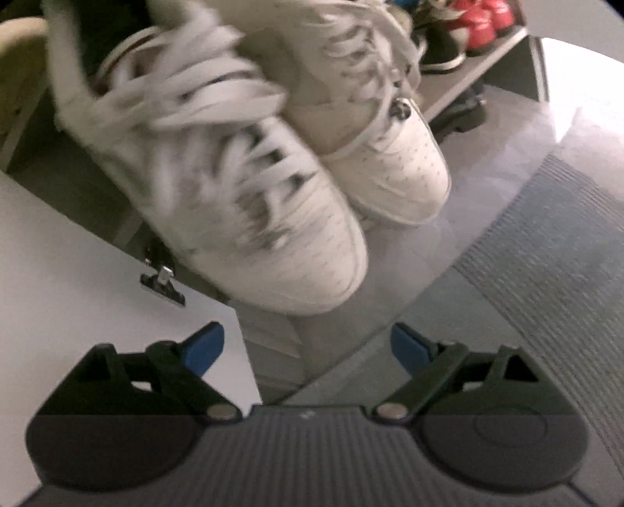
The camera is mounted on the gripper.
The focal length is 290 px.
[INFO] more distant of the ribbed mat located at (545,254) / point (425,399): The ribbed mat located at (545,254).
[INFO] point (527,148) depth from viewpoint: 42 cm.
[INFO] point (518,83) distance from lens: 45 cm.
[INFO] straight-line distance point (483,162) to the ribbed mat located at (545,254): 23 cm.
